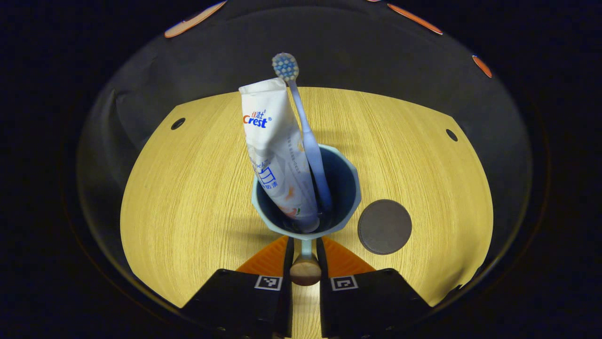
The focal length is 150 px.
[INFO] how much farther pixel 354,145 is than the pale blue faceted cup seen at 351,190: 6 inches.
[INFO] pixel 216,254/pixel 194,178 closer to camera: Pixel 216,254.
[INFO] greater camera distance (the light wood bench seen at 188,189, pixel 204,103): Pixel 204,103.
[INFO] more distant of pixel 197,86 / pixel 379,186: Pixel 197,86.
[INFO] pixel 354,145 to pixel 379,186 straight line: 4 inches.
